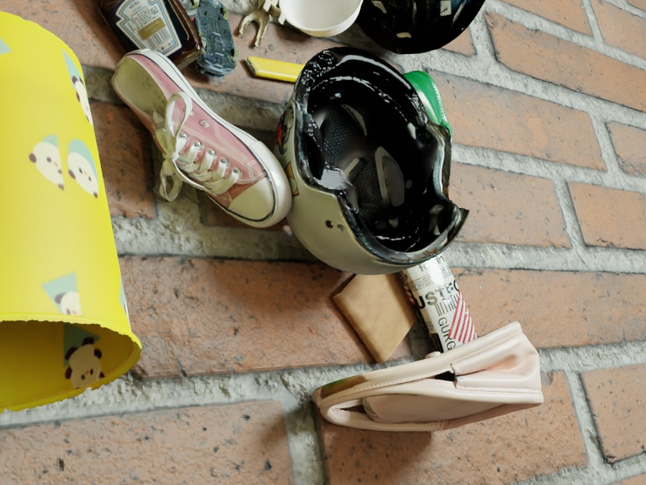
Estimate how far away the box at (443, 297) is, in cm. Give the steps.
Edges: (420, 263), (458, 347)
True size ≈ 11.6 cm
Size in the image = √((458 - 420)² + (347 - 263)²) = 92 px
Focal length ≈ 800 px
Depth = focal length × true size / size in the image = 800 × 11.6 / 92 = 100.9 cm
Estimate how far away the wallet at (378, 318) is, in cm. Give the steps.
Edges: (350, 277), (398, 346)
True size ≈ 10.5 cm
Size in the image = √((398 - 350)² + (346 - 277)²) = 84 px
Depth = focal length × true size / size in the image = 800 × 10.5 / 84 = 100.0 cm
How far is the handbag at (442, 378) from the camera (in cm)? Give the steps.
Edges: (326, 420), (537, 350)
True size ≈ 24.2 cm
Size in the image = √((537 - 326)² + (420 - 350)²) = 222 px
Depth = focal length × true size / size in the image = 800 × 24.2 / 222 = 87.2 cm
